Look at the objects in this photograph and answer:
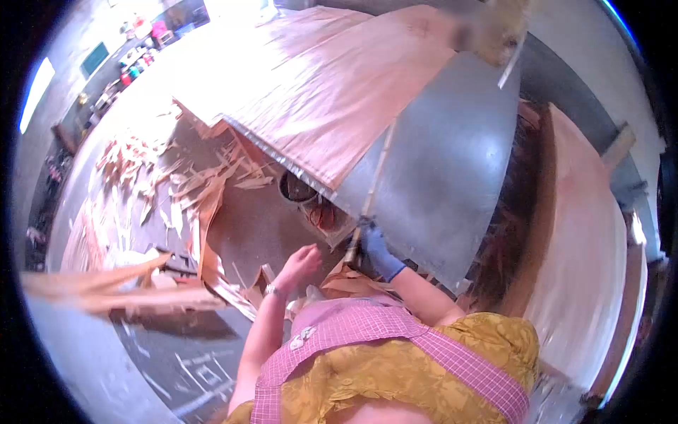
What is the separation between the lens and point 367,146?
2.495 feet

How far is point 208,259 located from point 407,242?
4.305 feet

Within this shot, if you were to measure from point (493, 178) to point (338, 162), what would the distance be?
0.638 m

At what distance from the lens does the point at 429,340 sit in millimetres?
211

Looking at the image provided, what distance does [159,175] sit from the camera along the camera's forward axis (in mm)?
1413

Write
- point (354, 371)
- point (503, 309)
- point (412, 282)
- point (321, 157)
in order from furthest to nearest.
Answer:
1. point (503, 309)
2. point (321, 157)
3. point (412, 282)
4. point (354, 371)

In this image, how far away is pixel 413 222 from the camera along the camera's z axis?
2.225ft

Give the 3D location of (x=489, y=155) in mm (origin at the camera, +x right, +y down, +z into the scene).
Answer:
(636, -207, 773)

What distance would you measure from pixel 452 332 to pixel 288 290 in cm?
36.5

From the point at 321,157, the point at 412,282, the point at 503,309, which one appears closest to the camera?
the point at 412,282

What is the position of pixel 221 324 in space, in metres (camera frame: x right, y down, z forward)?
(-0.580, 0.579, 0.798)

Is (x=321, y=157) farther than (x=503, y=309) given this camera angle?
No

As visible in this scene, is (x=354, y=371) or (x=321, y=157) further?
(x=321, y=157)

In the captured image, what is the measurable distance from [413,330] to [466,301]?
1.321m

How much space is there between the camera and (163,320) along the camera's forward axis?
0.495m

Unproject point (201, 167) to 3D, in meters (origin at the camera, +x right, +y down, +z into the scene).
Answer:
(-1.220, -0.308, 1.558)

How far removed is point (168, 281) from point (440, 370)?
3.627 ft

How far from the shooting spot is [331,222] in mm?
857

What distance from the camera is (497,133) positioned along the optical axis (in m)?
0.804

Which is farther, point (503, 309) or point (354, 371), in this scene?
point (503, 309)

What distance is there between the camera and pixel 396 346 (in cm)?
21.5

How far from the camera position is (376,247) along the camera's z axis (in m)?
0.487

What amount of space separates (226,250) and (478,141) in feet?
5.291
